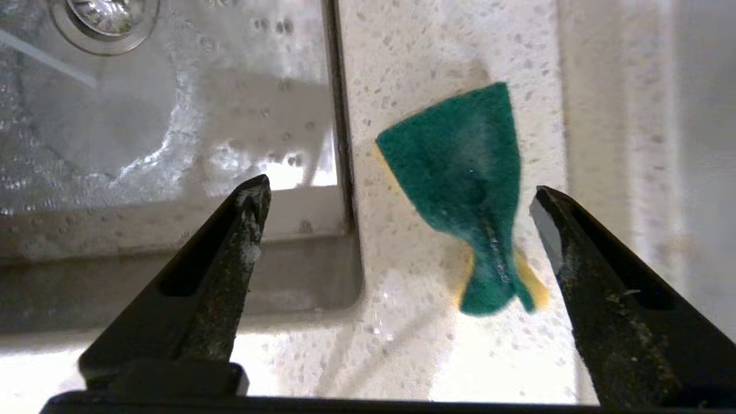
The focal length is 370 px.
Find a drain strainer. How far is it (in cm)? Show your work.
Position in the image: (106, 26)
Edge pixels: (57, 27), (153, 27)
Apparent size = 153 - 57 = 96 px
True size: about 10.0 cm
Distance from the camera = focal length * true size / apparent size = 370 * 10.0 / 96 = 38.5 cm
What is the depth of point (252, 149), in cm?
39.3
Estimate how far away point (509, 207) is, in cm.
16.9
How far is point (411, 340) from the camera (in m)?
0.18
